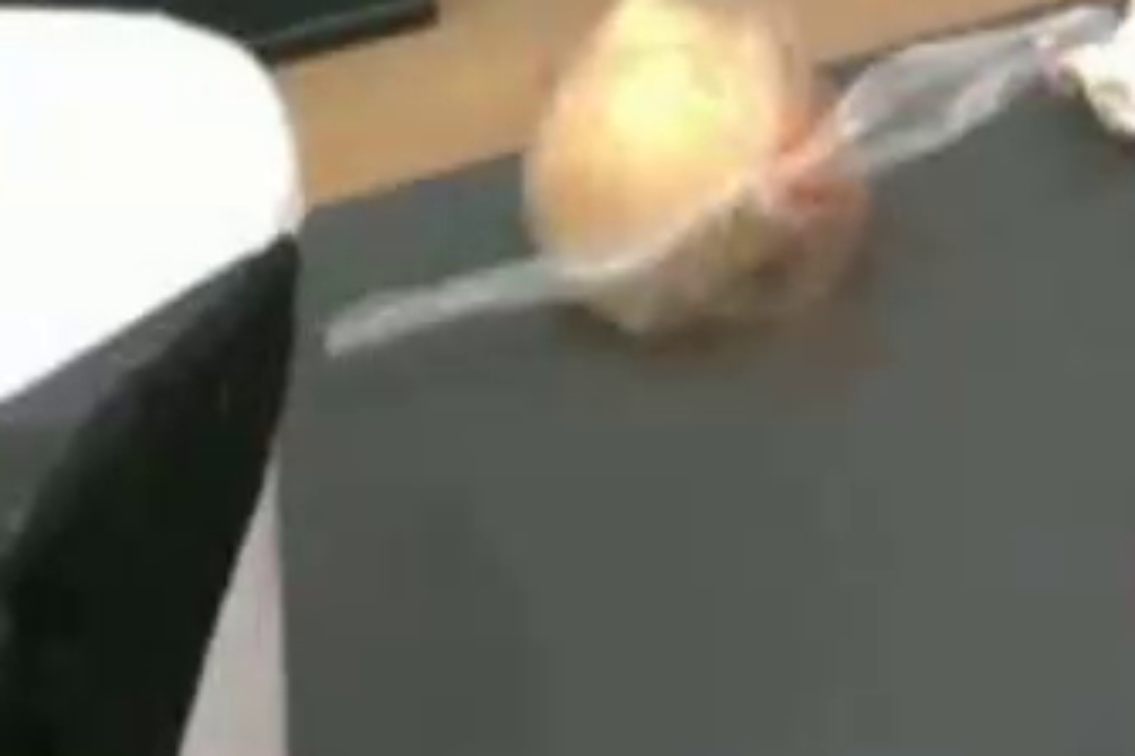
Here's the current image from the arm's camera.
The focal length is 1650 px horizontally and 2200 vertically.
- 60 mm of clearance, enough for the beige ball at (686, 100)?
= no
- For this image, determine the depth of the beige ball at (686, 100). Use mm. Digits only.
= 419
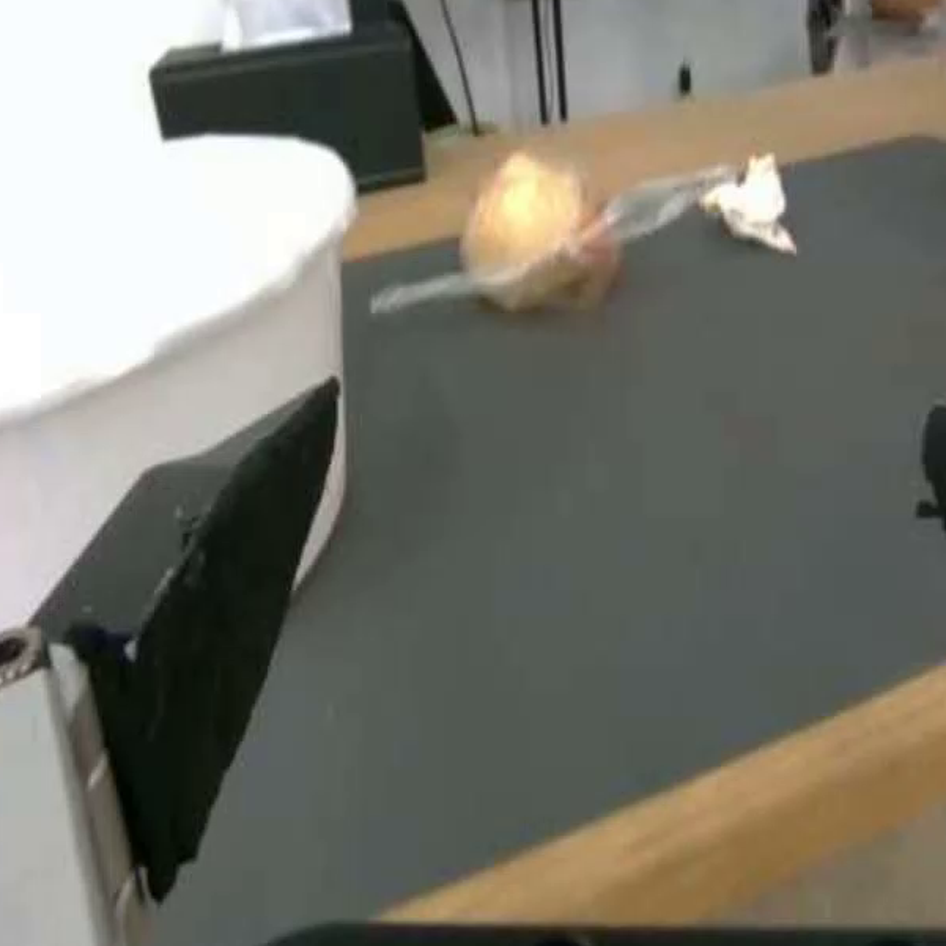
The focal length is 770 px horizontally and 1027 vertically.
- For this image, determine the depth of the beige ball at (531, 216). Use mm. Digits only.
= 418
